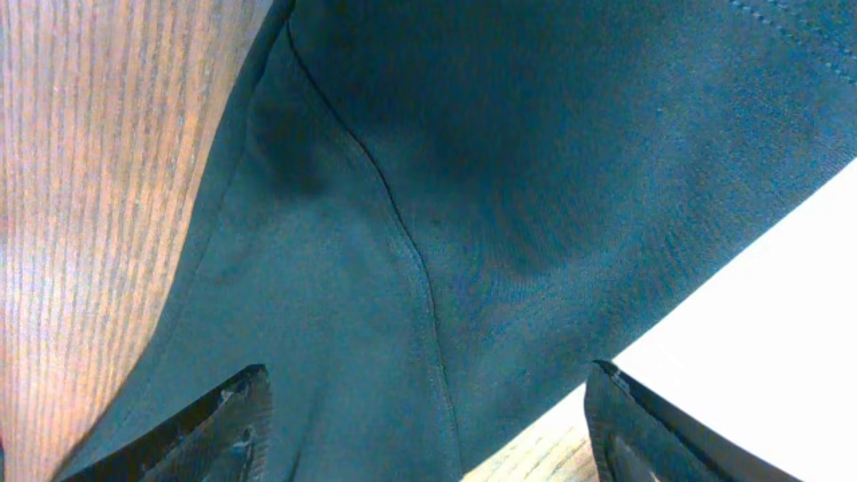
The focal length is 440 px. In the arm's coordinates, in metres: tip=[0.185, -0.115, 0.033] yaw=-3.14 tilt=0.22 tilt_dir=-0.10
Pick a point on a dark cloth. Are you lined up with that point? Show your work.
Dark cloth: pixel (501, 165)
Spot straight below the gripper: (458, 291)
Offset right in the picture: about 0.010 m
Offset up in the picture: about 0.041 m
Picture right, in the arm's axes = (cos(yaw), sin(yaw)) = (cos(-3.14), sin(-3.14)) = (-1.000, -0.002)
Picture up, in the arm's axes = (-sin(yaw), cos(yaw)) = (0.002, -1.000)
Move = offset right * picture right + offset up * picture up = 0.010 * (-1.000, -0.002) + 0.041 * (0.002, -1.000) = (-0.010, -0.041) m
New position = tip + move = (0.185, -0.115) + (-0.010, -0.041) = (0.175, -0.156) m
Length of the move = sqrt((-0.010)^2 + (-0.041)^2) = 0.042 m
Lined up (within 0.02 m)? 0.042 >= 0.02, so no
